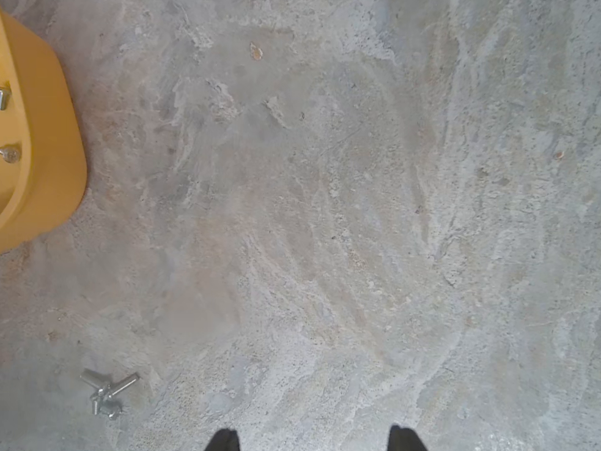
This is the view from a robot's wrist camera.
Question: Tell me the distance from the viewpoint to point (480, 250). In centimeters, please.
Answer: 25.0 cm.

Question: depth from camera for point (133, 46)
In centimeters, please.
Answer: 30.7 cm.

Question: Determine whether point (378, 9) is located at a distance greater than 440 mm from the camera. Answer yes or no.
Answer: No.

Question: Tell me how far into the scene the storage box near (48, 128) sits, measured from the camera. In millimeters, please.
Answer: 266 mm.

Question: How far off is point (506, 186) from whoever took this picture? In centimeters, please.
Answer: 24.8 cm.

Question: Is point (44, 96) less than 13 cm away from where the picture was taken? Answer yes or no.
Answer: No.

